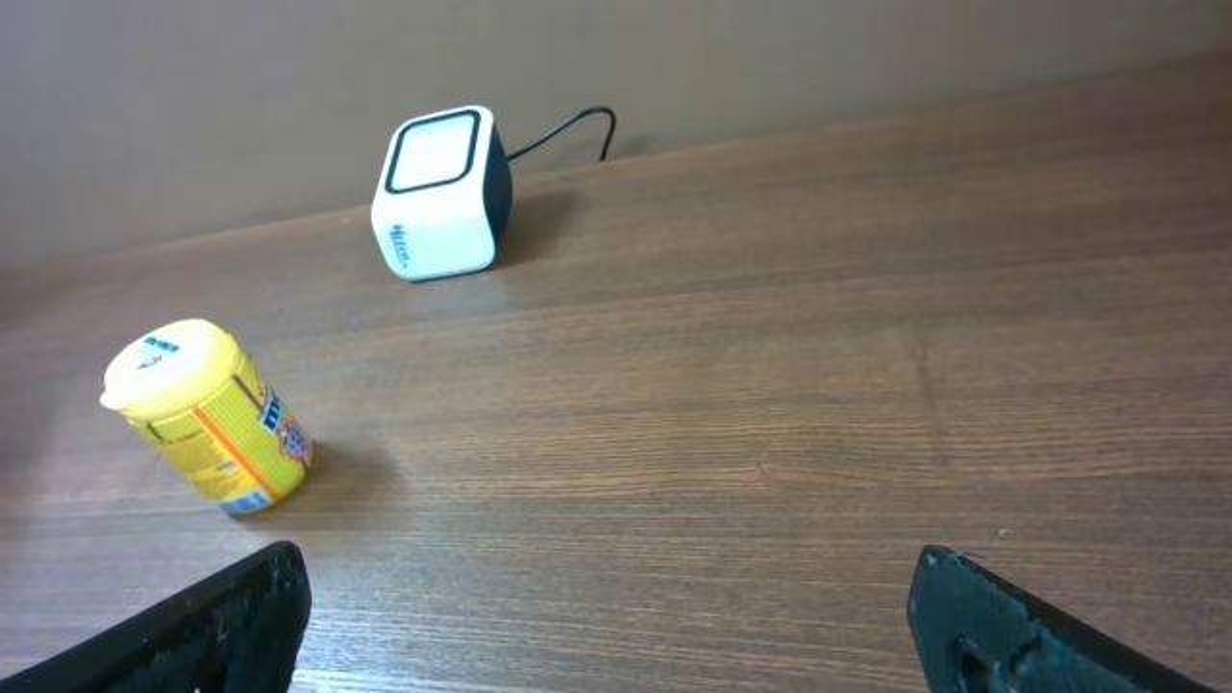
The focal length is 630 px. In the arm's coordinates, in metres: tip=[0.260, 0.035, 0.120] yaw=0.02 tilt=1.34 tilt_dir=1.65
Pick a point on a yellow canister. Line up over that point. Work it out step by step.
Yellow canister: at (189, 393)
Spot straight below the gripper: below the image
Offset right in the image: about -0.207 m
Offset up in the image: about 0.148 m
Image right, in the arm's axes = (cos(yaw), sin(yaw)) = (cos(0.02), sin(0.02)) = (1.000, 0.020)
Image up, in the arm's axes = (-sin(yaw), cos(yaw)) = (-0.020, 1.000)
Move = offset right * image right + offset up * image up = -0.207 * (1.000, 0.020) + 0.148 * (-0.020, 1.000) = (-0.210, 0.144) m
Goal = tip + move = (0.260, 0.035) + (-0.210, 0.144) = (0.050, 0.179) m
Length of the move = sqrt((-0.210)^2 + 0.144^2) = 0.255 m
Lined up before moving (within 0.02 m)? 0.255 >= 0.02, so no
